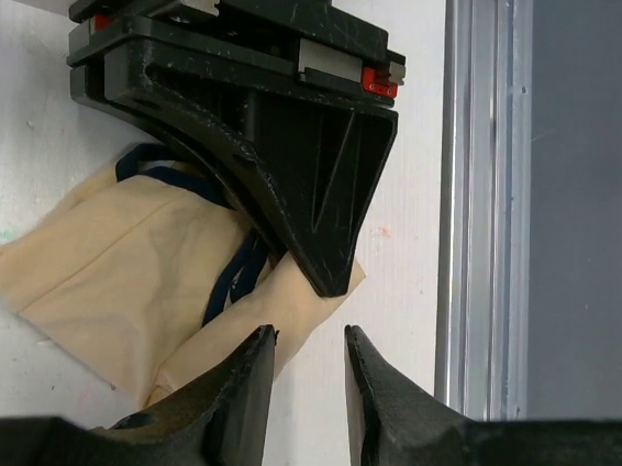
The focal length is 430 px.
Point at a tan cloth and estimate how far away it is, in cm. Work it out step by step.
Location: (115, 274)
Opposite edges: (92, 367), (219, 207)
Apparent size = sqrt((219 - 92)^2 + (367 - 207)^2) = 204 px
True size: about 7.8 cm
Distance from the camera = focal length * true size / apparent size = 430 * 7.8 / 204 = 16.4 cm
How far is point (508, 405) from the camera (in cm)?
30.8
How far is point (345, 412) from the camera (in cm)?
23.2
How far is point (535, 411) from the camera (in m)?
0.330
